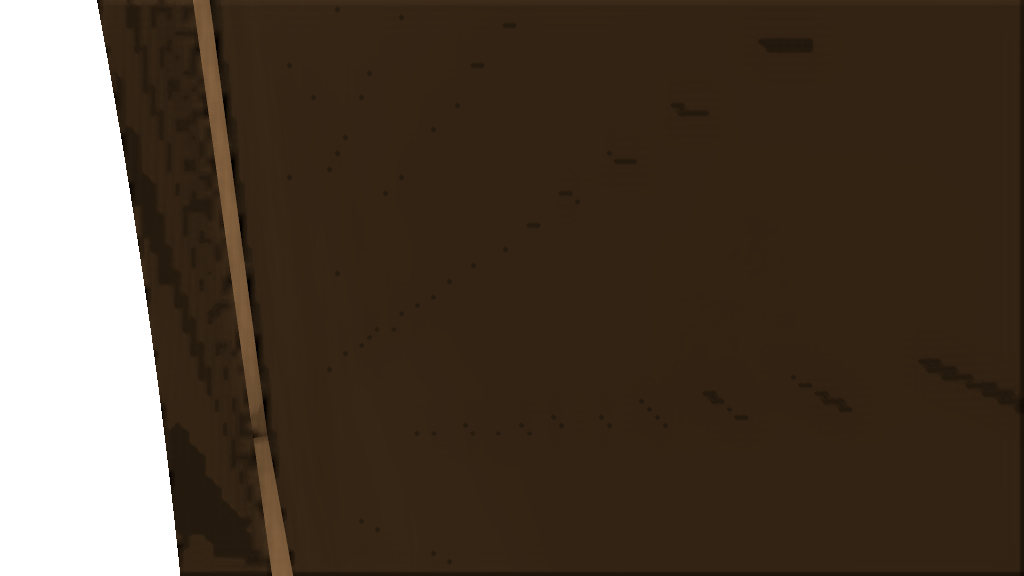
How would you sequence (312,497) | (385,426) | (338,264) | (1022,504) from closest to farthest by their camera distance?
(1022,504) < (385,426) < (338,264) < (312,497)

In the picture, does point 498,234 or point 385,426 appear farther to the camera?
point 385,426

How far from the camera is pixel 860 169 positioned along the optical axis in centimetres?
5.6

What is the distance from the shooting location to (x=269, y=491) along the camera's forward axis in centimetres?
224.2

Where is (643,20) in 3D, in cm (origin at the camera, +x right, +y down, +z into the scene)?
(1.5, -3.1, 8.1)

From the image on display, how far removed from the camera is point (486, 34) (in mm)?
126

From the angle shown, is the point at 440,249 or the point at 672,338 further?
the point at 440,249

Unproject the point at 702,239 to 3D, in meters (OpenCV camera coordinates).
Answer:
(0.021, -0.005, 0.076)

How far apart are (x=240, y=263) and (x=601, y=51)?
102.36 inches

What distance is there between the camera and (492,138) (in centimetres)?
13.0

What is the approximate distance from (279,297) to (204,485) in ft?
2.701

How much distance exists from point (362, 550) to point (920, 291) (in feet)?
1.265

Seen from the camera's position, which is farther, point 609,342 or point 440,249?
point 440,249

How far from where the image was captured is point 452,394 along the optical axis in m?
0.177

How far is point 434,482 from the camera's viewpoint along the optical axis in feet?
0.683

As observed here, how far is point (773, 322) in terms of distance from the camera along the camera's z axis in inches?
2.67

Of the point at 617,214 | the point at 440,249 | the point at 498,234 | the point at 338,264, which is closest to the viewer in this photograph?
the point at 617,214

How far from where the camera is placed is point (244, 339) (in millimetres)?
2554

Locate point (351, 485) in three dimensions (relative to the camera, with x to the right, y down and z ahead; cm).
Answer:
(-9.2, 11.3, 39.9)

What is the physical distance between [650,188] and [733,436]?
0.030 metres

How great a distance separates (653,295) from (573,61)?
0.117 ft

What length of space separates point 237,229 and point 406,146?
2.475 metres

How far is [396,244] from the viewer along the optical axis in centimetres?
21.5
